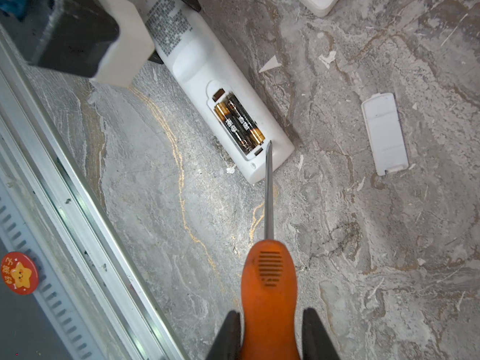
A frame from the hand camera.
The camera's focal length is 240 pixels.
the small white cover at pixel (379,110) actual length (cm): 6
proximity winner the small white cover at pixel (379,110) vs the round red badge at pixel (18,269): small white cover
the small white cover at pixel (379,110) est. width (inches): 1
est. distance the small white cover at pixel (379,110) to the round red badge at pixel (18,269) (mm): 409
